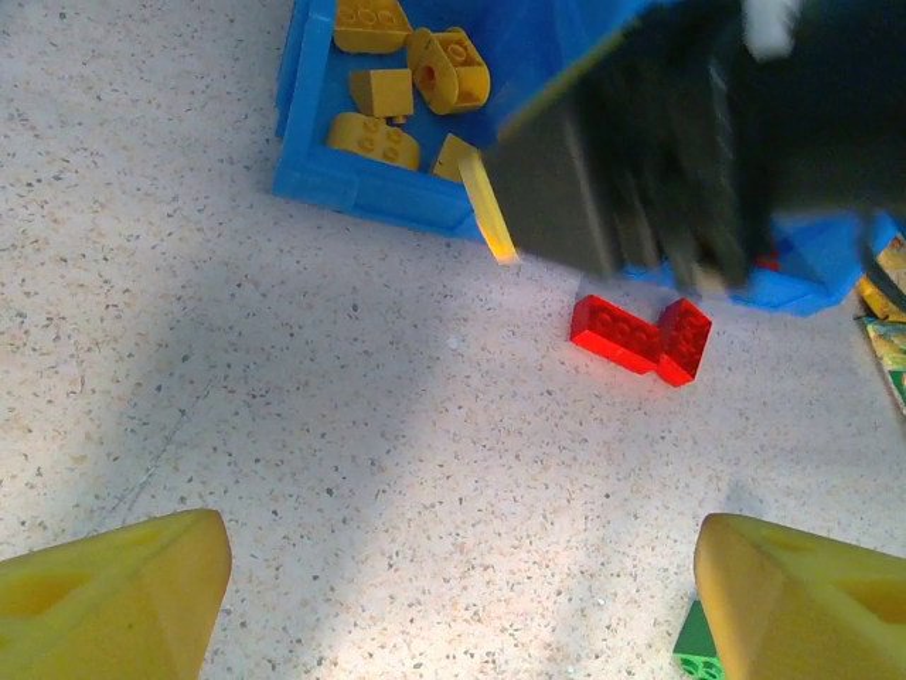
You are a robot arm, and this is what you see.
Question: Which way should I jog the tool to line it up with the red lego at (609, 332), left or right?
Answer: Right, no doubt.

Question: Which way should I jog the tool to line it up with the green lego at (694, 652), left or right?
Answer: Right, no doubt.

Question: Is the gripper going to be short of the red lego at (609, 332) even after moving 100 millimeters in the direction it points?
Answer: yes

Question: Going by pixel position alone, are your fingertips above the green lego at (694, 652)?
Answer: Yes.

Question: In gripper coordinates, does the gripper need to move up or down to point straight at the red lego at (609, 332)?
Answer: For pointing at the red lego at (609, 332), the required vertical shift in the gripper's frame is down.

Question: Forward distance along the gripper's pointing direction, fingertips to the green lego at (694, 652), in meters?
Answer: 0.136 meters forward.

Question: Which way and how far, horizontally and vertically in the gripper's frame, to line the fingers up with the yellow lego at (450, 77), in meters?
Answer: It's 0.009 meters left and 0.062 meters up in the gripper's frame.

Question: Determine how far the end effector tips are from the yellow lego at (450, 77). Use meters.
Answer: Approximately 0.353 meters.

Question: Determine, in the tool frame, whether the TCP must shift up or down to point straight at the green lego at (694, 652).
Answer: To aim directly at the green lego at (694, 652), the end effector must shift, in its own frame, down.

